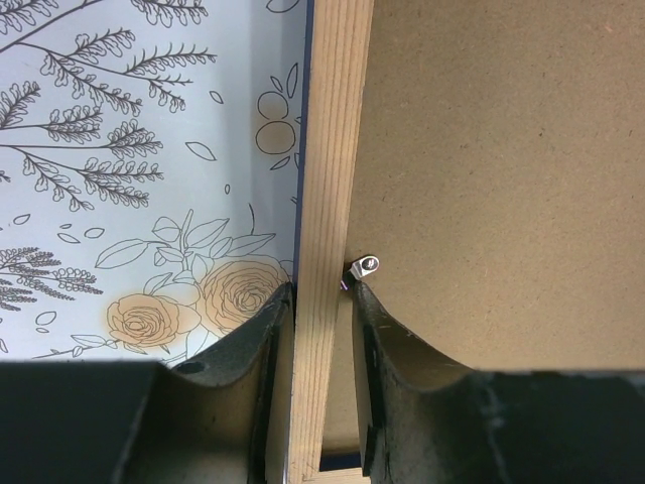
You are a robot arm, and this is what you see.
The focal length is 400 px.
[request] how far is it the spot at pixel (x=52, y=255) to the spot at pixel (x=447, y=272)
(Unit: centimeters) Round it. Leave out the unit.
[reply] 15
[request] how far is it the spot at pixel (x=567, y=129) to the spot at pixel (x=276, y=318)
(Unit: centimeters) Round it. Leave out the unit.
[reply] 12
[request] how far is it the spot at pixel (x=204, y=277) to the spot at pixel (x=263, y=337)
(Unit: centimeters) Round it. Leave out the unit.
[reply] 6
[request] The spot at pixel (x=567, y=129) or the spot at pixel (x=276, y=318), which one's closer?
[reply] spot at pixel (x=276, y=318)
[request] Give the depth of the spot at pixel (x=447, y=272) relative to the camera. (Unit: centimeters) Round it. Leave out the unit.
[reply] 16
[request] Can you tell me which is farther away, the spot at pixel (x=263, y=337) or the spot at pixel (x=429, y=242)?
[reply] spot at pixel (x=429, y=242)
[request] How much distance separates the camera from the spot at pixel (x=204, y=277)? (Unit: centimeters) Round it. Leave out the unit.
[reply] 15
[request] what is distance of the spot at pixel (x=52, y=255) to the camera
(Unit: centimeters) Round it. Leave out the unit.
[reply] 13
